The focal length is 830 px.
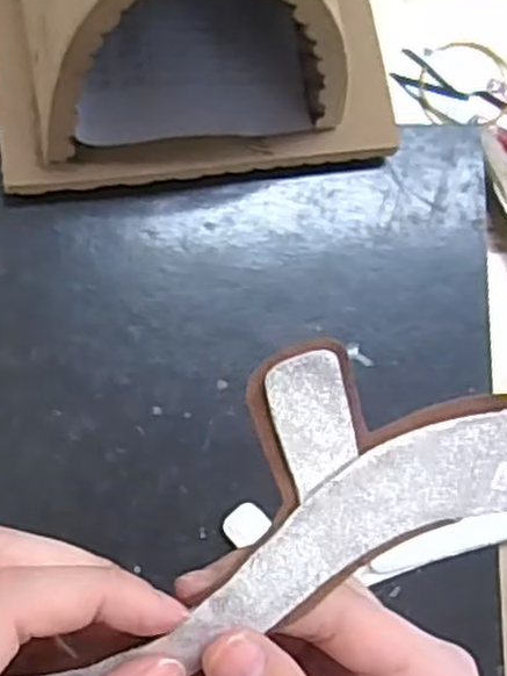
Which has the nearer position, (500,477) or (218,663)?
(218,663)

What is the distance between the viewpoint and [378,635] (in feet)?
0.67

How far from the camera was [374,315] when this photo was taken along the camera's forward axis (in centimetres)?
36.1

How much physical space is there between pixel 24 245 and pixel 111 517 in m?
0.12

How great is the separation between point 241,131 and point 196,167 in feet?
0.07

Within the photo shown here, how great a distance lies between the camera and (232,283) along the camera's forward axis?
352 mm

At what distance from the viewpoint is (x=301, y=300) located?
1.170 ft

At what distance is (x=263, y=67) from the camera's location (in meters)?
0.36

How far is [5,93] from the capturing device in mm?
342

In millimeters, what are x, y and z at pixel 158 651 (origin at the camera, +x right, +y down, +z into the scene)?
(-22, 74, 188)

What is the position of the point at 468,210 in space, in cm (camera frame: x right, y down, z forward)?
(9.2, -5.3, 37.6)

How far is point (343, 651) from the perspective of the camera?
0.664ft

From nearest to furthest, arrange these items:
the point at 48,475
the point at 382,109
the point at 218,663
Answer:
the point at 218,663, the point at 48,475, the point at 382,109

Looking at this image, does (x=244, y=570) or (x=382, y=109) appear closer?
(x=244, y=570)

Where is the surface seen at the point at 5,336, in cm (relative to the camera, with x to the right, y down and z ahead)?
(-10.0, 0.0, 33.4)

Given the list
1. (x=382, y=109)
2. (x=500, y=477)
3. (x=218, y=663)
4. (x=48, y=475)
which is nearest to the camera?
(x=218, y=663)

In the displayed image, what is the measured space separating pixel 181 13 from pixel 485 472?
241 millimetres

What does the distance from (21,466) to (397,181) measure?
199 mm

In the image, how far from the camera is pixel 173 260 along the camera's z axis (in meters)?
0.35

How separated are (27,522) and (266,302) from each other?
0.436 ft

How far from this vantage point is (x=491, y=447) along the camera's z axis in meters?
0.21

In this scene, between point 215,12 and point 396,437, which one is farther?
point 215,12

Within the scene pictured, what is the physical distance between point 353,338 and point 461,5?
0.17m
